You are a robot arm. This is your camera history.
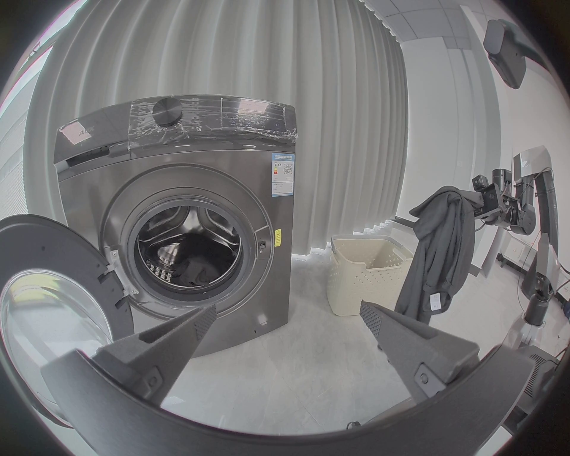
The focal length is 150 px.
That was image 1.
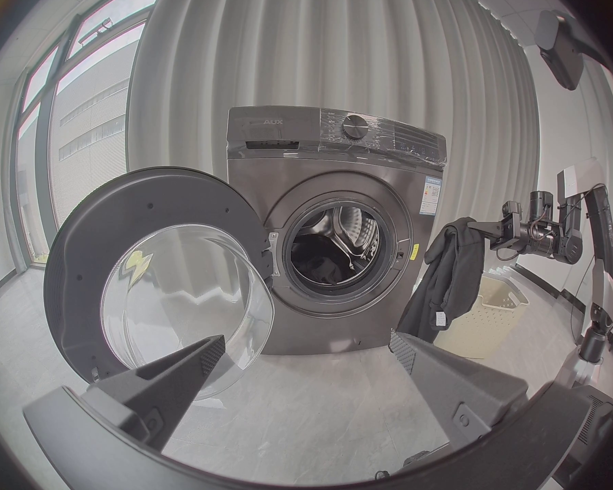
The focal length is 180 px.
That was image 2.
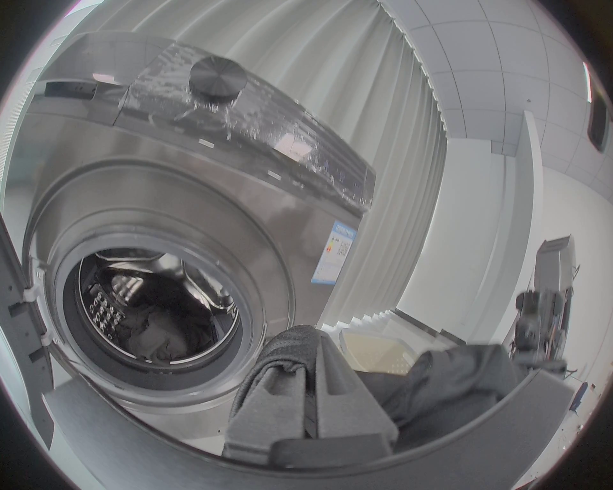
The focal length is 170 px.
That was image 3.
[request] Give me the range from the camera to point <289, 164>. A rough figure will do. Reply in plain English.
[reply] 18 cm from the camera.
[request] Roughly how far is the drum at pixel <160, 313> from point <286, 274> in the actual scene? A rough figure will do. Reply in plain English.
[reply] Somewhere around 34 cm.
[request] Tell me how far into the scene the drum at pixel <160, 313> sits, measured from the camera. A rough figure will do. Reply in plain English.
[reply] Looks like 29 cm.
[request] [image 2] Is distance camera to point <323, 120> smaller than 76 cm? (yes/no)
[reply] Yes
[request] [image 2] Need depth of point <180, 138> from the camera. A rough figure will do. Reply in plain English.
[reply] It's roughly 63 cm from the lens.
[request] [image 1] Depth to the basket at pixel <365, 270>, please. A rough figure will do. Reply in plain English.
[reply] About 56 cm from the camera.
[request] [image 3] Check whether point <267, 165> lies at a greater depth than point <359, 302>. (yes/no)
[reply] No
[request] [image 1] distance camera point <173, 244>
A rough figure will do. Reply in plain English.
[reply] Its depth is about 55 cm.
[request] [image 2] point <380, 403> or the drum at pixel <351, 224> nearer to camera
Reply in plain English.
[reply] Should be point <380, 403>.
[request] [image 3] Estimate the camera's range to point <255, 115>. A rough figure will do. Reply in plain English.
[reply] Depth: 15 cm.
